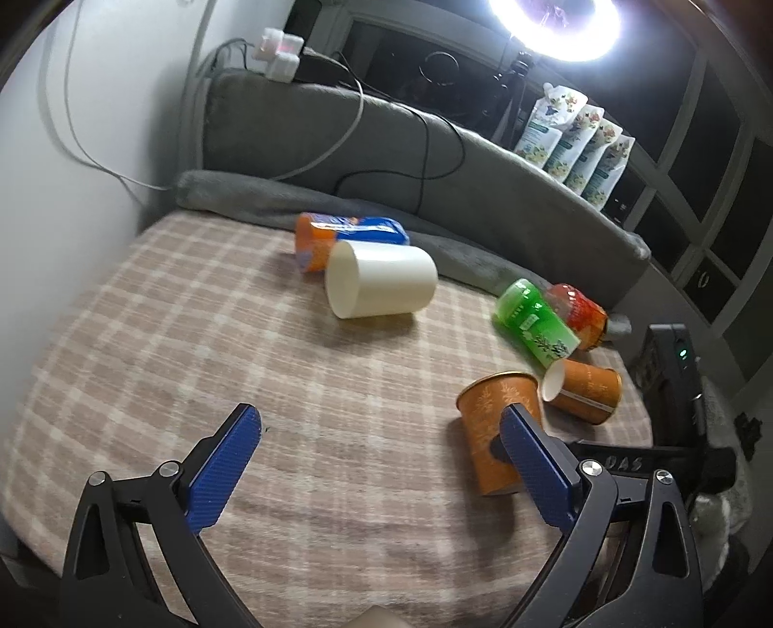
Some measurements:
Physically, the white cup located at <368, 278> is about 4 inches in length.
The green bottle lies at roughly 14 inches from the camera.
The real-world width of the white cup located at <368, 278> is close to 3 inches.
